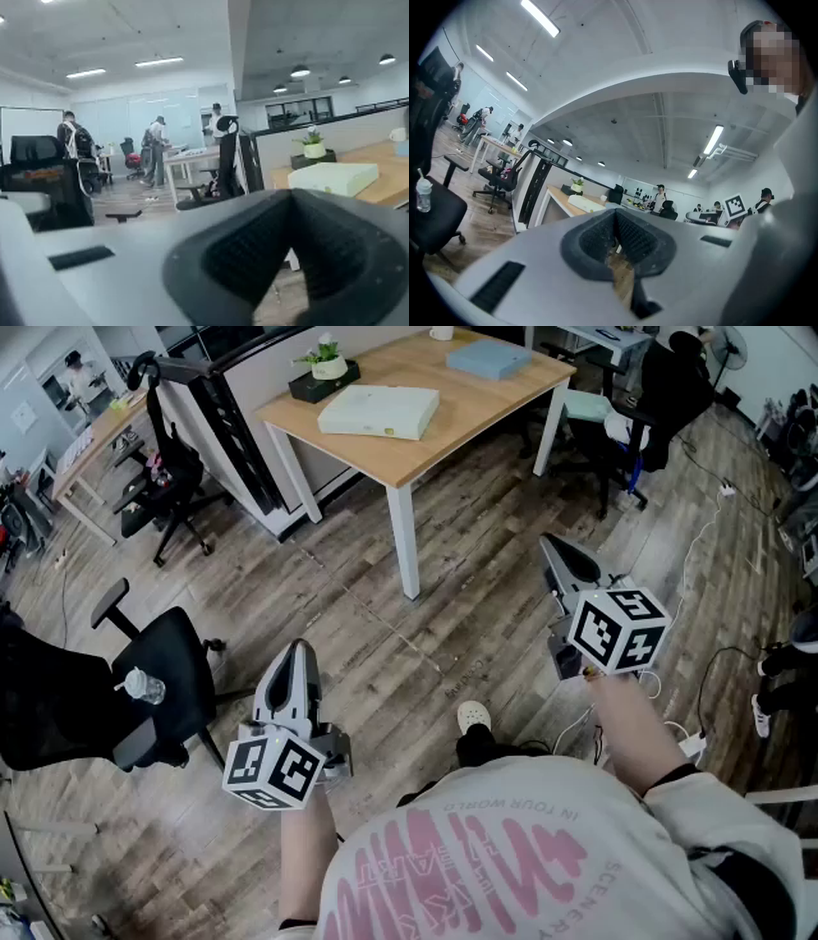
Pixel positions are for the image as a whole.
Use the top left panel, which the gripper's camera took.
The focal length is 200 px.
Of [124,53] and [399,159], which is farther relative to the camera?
[124,53]

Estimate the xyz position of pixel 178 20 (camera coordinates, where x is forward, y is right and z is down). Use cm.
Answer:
(407.6, -83.6, -313.1)

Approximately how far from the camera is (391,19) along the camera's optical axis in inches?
104.74

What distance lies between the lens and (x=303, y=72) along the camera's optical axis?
4178mm

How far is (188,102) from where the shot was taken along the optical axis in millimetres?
5573

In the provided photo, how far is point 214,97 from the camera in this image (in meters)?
5.53

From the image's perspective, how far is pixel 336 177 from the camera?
65.2 cm

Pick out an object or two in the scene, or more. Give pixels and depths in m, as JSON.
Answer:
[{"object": "potted plant", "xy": [316, 146], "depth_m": 0.997}]

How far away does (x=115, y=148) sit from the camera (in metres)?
6.04

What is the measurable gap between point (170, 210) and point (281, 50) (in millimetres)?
4906

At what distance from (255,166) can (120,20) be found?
453.0cm

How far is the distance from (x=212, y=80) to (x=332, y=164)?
515.1 cm

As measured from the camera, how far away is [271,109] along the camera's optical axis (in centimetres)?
664.9

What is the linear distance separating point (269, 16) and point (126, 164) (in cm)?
530.3

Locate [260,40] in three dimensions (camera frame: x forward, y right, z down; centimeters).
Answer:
(446.0, 127.6, -315.2)

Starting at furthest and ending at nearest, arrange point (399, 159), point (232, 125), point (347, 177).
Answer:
point (232, 125)
point (399, 159)
point (347, 177)

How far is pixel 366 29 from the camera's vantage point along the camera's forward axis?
3.33m

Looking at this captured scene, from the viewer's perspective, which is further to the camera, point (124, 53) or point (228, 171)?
point (124, 53)
